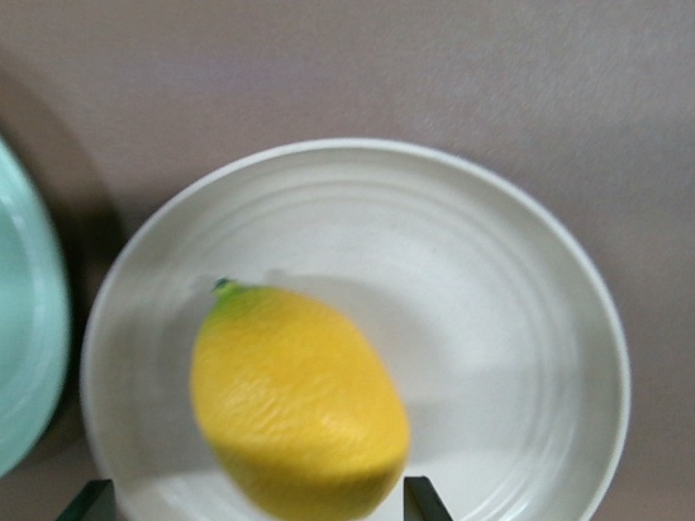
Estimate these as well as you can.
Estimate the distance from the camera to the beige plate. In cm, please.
18.0 centimetres
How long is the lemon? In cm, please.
9.6 centimetres
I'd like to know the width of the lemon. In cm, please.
6.4 centimetres
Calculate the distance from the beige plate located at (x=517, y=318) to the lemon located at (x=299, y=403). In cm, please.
9.0 centimetres
